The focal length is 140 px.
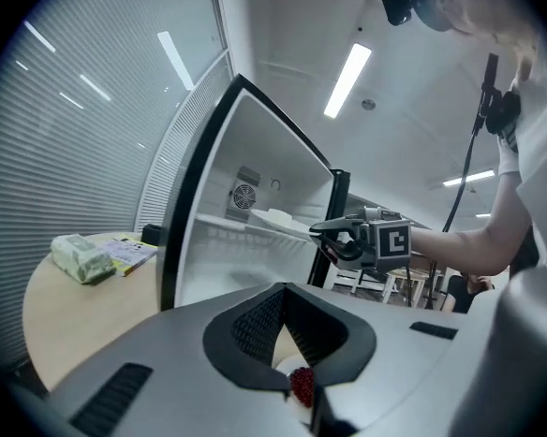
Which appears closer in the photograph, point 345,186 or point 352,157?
point 345,186

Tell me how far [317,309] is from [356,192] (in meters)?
3.597

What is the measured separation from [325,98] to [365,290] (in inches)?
162.37

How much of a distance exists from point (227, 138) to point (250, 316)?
0.420 metres

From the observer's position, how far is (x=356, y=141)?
2.578 meters

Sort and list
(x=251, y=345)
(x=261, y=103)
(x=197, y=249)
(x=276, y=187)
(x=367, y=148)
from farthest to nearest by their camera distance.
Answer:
1. (x=367, y=148)
2. (x=276, y=187)
3. (x=197, y=249)
4. (x=261, y=103)
5. (x=251, y=345)

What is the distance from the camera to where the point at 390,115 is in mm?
1870

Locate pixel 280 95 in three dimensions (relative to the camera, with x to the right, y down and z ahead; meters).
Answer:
(0.098, -2.309, 2.166)

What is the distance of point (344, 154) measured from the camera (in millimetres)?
2818

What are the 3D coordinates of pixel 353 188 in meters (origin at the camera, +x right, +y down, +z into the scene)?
(1.888, -0.713, 3.018)

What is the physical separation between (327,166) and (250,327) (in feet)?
1.485

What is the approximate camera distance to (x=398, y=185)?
280.7 cm

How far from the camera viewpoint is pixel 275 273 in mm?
525

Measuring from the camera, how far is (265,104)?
232mm

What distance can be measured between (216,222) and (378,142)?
3.654 meters

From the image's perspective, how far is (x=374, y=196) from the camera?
2.979 meters

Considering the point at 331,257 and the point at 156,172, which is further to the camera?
the point at 156,172

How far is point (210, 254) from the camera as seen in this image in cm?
42.2

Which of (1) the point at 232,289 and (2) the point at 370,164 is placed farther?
(2) the point at 370,164

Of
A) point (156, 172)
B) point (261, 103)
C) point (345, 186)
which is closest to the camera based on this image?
point (261, 103)

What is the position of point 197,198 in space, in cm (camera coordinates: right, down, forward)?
(-11.0, -2.8, 19.2)

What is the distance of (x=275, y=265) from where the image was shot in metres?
0.535

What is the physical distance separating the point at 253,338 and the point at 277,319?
0.028m
